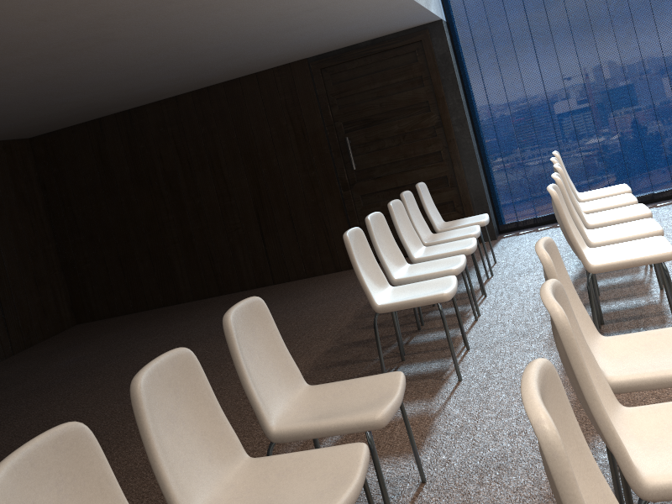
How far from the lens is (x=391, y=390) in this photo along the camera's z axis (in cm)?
282

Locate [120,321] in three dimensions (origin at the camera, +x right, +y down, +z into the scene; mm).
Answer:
(-2577, 809, 9099)

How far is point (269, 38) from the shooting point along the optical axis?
20.6 ft

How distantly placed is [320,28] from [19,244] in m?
4.83

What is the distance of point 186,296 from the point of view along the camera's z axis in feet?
30.1

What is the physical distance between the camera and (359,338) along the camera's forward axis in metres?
5.48

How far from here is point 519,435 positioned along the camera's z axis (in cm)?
326

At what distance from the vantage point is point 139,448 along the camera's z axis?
440cm

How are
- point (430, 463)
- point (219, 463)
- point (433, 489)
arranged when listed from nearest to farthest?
1. point (219, 463)
2. point (433, 489)
3. point (430, 463)

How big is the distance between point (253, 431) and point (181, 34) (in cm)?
282

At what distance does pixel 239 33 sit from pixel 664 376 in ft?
14.4

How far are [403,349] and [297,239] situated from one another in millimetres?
3998

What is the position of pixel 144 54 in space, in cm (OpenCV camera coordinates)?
(-150, -154, 564)

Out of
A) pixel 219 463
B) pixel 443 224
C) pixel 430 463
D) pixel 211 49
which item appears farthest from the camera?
pixel 443 224

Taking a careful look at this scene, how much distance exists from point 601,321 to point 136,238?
6.33 m

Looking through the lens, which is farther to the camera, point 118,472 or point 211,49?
point 211,49

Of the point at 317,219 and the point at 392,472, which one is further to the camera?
the point at 317,219

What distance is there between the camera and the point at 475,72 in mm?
7887

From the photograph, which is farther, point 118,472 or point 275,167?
point 275,167

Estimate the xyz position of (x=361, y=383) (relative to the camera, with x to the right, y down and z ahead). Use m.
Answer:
(0.10, 0.50, 2.96)

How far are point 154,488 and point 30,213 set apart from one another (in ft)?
20.9

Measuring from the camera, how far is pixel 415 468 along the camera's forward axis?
127 inches

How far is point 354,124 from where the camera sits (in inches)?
323
